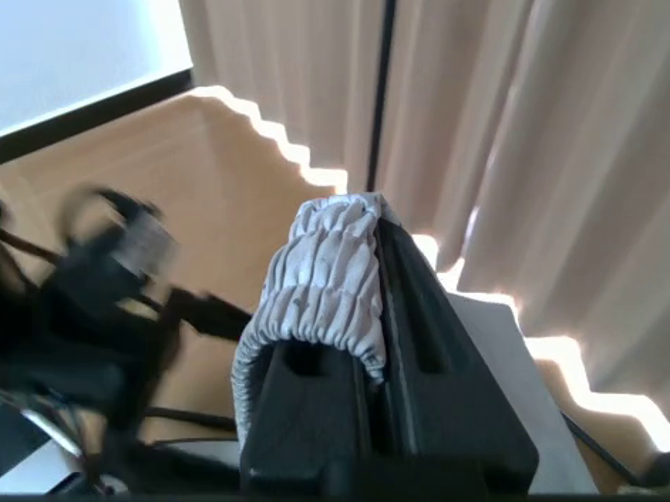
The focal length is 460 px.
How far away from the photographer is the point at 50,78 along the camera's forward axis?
165.3 centimetres

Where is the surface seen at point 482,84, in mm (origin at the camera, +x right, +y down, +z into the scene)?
(258, -292, 813)

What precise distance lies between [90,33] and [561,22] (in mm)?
1617

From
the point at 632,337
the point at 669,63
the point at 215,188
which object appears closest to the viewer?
the point at 669,63

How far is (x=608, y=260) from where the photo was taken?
2.720ft

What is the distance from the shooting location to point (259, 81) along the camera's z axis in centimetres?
133.9

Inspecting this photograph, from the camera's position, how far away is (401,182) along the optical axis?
111.6 cm

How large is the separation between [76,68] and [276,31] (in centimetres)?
98.5

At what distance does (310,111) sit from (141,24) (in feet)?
3.068

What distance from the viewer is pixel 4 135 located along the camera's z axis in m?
1.627

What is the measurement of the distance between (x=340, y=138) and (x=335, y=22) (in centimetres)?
31.0

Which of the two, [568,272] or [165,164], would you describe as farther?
[165,164]

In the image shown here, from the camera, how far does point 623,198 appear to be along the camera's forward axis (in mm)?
746

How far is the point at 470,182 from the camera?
3.172ft

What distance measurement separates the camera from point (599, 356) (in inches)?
39.23

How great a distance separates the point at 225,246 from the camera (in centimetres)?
126.5

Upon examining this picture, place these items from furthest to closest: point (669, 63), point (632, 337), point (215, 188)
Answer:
point (215, 188)
point (632, 337)
point (669, 63)

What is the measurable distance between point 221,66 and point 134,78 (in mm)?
604

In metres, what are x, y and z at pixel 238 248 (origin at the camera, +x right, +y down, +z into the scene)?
(-0.267, -0.007, 1.263)

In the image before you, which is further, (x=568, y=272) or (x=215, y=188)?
(x=215, y=188)

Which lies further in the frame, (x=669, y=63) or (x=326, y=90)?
(x=326, y=90)

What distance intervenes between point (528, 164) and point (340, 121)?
51.6 centimetres

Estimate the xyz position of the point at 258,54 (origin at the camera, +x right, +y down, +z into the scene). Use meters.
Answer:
(-0.209, -0.531, 1.241)
